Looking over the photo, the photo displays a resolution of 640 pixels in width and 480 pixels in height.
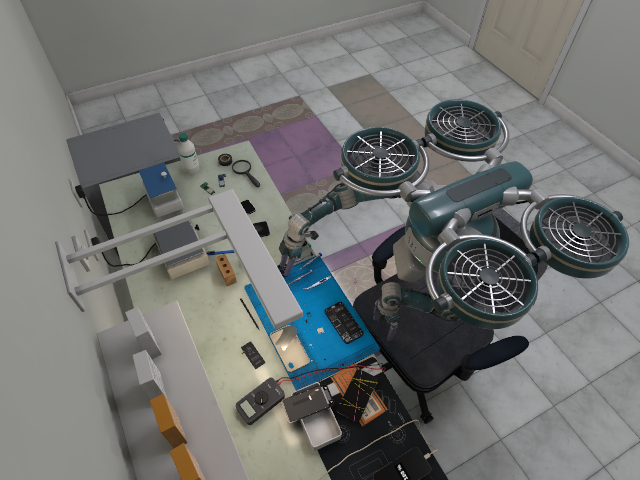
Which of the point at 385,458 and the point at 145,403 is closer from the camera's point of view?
the point at 145,403

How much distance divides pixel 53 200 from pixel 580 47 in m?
3.346

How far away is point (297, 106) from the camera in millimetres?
3606

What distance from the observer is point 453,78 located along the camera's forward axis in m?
3.858

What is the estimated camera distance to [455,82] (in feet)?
12.550

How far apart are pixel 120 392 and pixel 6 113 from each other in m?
0.733

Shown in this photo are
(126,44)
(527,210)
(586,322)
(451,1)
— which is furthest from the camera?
(451,1)

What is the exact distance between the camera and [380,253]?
6.624 feet

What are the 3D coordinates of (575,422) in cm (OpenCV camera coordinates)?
(117.7, 84.0, 221.5)

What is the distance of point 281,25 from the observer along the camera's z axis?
393.2 cm

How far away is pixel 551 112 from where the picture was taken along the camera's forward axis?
3.611m

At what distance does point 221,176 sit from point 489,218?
1.160 metres

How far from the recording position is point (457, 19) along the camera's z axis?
4154mm

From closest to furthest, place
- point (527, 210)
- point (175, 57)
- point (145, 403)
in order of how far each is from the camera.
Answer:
point (145, 403) → point (527, 210) → point (175, 57)

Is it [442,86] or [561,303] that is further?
[442,86]

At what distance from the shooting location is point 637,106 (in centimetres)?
303.2

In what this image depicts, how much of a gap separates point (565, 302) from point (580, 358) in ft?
1.059

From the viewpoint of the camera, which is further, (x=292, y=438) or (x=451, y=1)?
(x=451, y=1)

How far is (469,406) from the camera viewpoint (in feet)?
7.390

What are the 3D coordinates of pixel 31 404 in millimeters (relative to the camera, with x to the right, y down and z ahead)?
(-362, 207, 604)

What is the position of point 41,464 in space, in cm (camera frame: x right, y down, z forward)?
(-32.5, 26.2, 56.2)

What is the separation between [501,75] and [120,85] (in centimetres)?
299.2

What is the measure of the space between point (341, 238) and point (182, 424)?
6.273 feet
